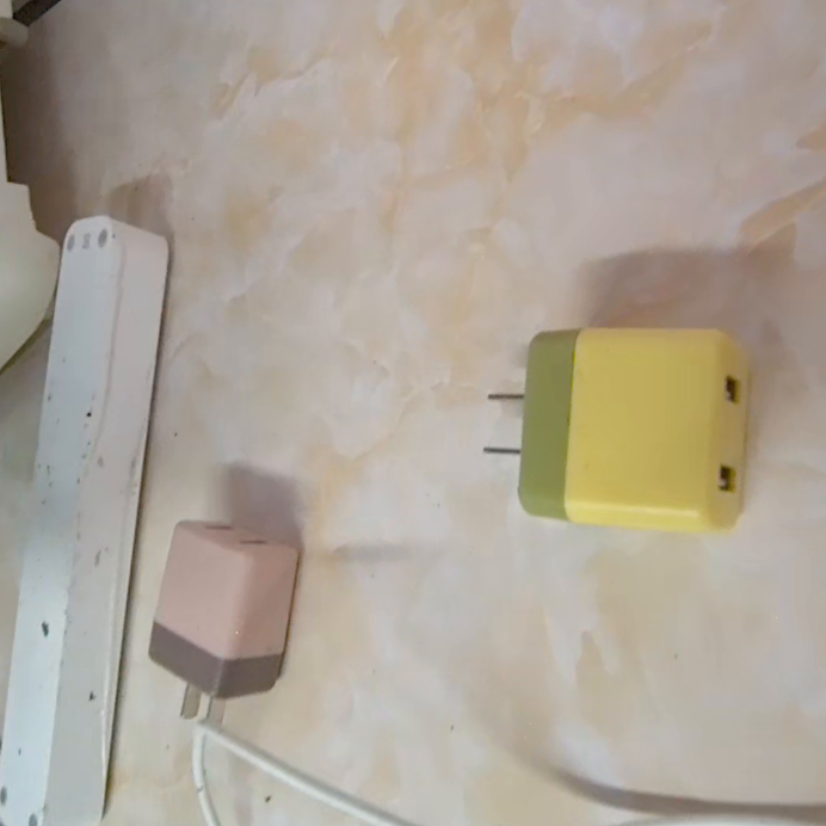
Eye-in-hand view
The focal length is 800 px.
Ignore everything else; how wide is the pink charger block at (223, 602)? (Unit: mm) 44 mm
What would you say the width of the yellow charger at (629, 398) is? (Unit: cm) 5.0 cm
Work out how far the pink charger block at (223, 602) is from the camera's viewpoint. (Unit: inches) 9.9 in
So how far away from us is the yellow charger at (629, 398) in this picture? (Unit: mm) 179 mm
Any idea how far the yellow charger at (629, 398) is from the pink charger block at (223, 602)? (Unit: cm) 14.4 cm
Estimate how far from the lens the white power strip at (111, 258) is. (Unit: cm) 30.9 cm
